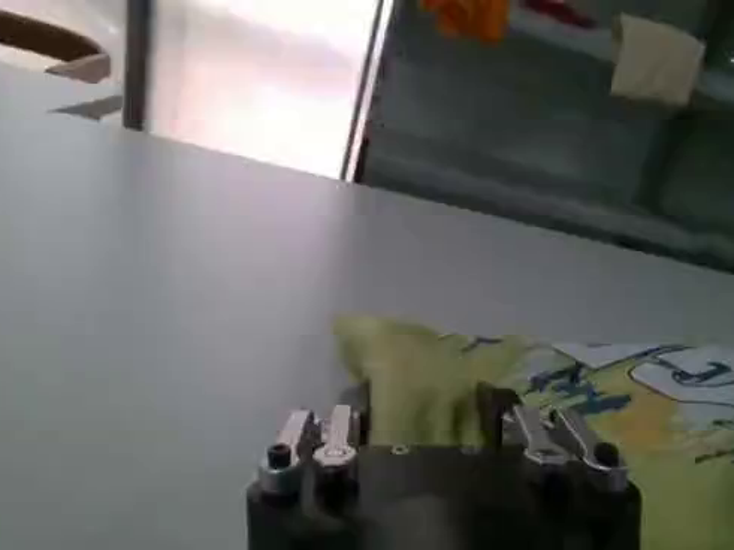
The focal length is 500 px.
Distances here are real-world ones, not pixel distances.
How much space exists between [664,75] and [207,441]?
1218mm

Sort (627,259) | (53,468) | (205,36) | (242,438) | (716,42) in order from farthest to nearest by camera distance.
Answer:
(205,36) > (716,42) > (627,259) > (242,438) > (53,468)

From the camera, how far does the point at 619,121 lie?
143.4 cm

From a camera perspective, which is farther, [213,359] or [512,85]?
[512,85]

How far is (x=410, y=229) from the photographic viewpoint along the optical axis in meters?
0.42

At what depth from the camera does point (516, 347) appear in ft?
0.91

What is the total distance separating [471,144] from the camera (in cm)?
132.7

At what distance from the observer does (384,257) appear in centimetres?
35.7

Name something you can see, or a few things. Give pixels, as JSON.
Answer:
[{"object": "yellow-green cloth", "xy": [642, 428]}]

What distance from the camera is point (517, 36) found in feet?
4.37

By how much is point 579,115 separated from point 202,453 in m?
1.53

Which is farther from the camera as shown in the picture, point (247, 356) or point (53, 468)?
point (247, 356)

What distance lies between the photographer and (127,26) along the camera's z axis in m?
1.51

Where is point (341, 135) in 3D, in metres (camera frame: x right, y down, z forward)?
(-0.081, -0.458, 1.630)

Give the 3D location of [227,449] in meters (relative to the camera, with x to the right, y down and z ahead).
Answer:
(-0.049, 0.061, 0.175)

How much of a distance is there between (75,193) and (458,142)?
1102 millimetres

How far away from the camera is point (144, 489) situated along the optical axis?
0.15 metres

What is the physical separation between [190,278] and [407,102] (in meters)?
1.25
